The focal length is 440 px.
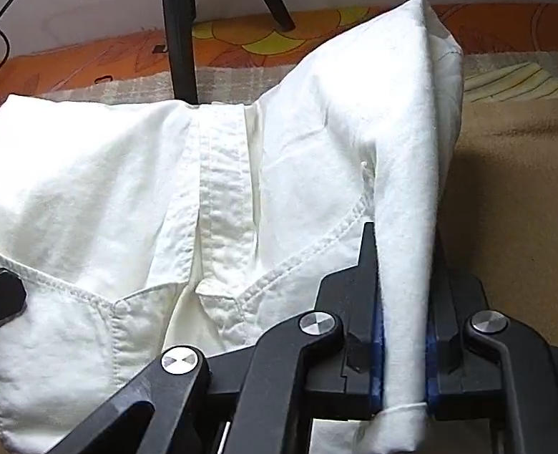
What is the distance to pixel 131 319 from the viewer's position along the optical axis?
156mm

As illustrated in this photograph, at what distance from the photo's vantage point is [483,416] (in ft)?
0.220

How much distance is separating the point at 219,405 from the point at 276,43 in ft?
0.930

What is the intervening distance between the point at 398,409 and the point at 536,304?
123 millimetres

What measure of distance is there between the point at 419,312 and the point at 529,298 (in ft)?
0.374

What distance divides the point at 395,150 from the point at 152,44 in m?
0.296

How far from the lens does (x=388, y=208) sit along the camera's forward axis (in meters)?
0.100

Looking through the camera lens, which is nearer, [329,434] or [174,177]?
[329,434]

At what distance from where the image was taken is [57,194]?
0.581ft

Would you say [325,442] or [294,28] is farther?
[294,28]

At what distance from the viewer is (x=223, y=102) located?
26.6 centimetres

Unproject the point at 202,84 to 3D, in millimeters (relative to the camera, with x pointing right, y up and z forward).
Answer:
(-53, 90, 277)

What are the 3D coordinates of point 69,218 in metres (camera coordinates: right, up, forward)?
(-0.091, -0.001, 0.175)

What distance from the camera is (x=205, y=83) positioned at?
27.8cm

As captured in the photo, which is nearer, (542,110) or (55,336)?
(55,336)

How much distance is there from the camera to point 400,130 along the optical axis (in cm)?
10.6

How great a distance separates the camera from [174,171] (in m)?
0.178
